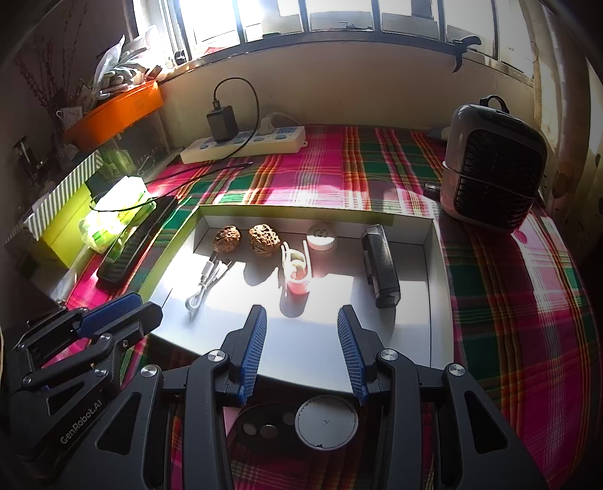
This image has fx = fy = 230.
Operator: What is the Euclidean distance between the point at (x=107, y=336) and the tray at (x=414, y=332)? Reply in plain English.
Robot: Close to 0.20 m.
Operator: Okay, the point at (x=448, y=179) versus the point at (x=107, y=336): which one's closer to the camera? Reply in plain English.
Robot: The point at (x=107, y=336) is the nearer one.
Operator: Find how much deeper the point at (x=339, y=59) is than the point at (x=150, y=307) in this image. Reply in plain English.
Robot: My estimate is 0.21 m.
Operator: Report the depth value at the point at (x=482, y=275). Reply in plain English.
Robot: It's about 0.17 m away.
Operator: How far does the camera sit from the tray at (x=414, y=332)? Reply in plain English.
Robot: The camera is 0.15 m from the tray at (x=414, y=332).
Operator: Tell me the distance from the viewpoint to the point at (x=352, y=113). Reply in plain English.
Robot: Looks like 0.42 m.
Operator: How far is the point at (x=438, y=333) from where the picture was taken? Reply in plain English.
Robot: I'd say 0.13 m.
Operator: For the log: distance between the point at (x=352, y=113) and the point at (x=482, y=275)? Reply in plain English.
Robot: Straight line: 0.40 m.
